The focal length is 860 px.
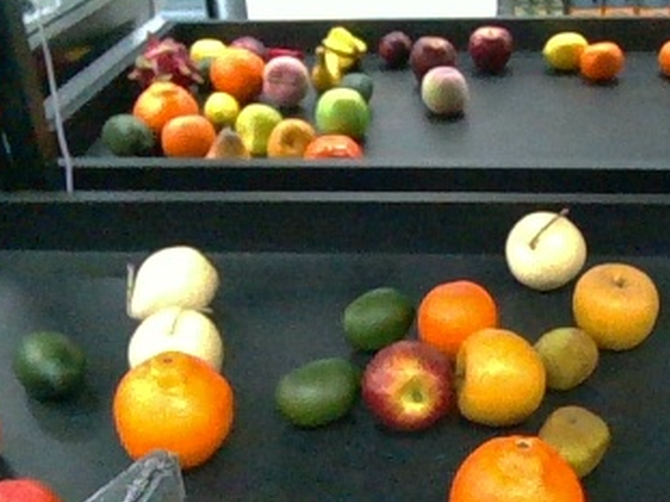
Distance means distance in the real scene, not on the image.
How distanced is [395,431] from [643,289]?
28.3 centimetres

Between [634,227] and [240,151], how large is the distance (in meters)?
0.578

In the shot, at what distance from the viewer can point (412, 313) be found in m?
0.867

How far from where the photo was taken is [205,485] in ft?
2.358

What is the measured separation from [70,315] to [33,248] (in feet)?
0.591

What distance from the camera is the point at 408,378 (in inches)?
28.37

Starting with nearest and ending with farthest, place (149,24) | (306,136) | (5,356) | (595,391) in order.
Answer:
(595,391), (5,356), (306,136), (149,24)

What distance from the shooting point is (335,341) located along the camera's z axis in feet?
2.889

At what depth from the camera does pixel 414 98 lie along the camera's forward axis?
1517 mm

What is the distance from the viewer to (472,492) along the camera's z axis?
590mm

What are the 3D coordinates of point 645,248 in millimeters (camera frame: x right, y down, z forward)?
(367, -3, 981)

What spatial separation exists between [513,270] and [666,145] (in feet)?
1.531

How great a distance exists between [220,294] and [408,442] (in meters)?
0.337

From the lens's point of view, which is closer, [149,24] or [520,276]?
[520,276]

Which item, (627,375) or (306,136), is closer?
(627,375)

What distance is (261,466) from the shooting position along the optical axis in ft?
2.399

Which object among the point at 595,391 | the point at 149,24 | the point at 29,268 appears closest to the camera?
the point at 595,391

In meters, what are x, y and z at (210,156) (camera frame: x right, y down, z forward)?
(-0.173, -0.133, 1.262)

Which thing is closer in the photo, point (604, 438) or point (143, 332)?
point (604, 438)

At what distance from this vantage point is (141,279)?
920mm

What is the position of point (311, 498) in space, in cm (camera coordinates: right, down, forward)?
(-1.8, 20.0, 69.0)

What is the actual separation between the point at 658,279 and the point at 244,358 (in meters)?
0.459

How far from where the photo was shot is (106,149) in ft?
4.580
